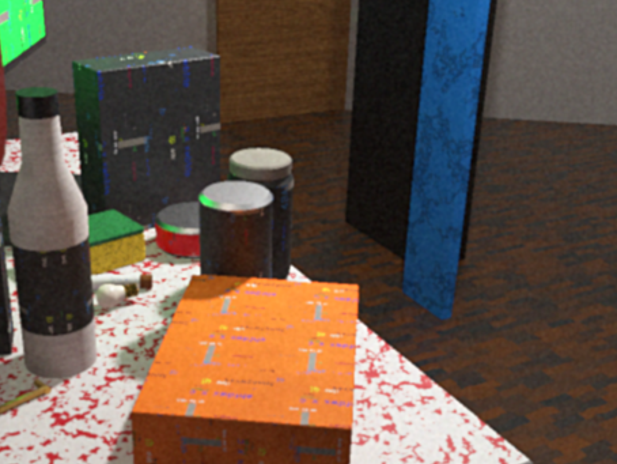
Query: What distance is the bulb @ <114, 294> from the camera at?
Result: 31.5 inches.
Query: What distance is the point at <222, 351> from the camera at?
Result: 25.2 inches.
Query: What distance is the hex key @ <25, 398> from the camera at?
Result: 26.0 inches.
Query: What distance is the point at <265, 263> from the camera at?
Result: 30.4 inches.
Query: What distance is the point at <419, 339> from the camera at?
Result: 87.1 inches.
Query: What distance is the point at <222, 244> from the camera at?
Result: 29.5 inches.
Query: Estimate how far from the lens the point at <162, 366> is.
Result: 24.4 inches.
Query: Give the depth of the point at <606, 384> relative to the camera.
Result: 80.8 inches.
